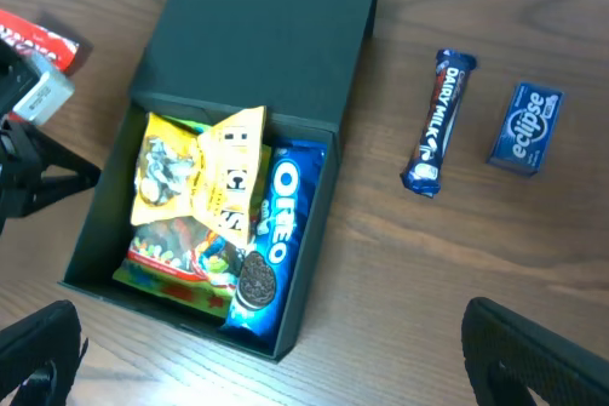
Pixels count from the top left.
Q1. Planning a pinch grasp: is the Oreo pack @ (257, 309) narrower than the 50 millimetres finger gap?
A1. Yes.

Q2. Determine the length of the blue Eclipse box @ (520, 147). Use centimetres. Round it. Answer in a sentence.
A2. In the real world, the longest dimension of the blue Eclipse box @ (520, 147) is about 8 centimetres.

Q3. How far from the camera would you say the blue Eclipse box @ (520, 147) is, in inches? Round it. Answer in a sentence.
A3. Along the camera's viewing axis, the blue Eclipse box @ (520, 147) is 13 inches out.

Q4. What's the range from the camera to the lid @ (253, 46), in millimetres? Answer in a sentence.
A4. Relative to the camera, the lid @ (253, 46) sits at a depth of 351 millimetres.

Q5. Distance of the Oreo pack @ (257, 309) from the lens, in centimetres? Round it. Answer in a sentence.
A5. The range from the camera to the Oreo pack @ (257, 309) is 31 centimetres.

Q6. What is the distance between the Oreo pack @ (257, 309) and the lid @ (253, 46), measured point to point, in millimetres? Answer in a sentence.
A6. Measured point to point, the Oreo pack @ (257, 309) and the lid @ (253, 46) are 226 millimetres apart.

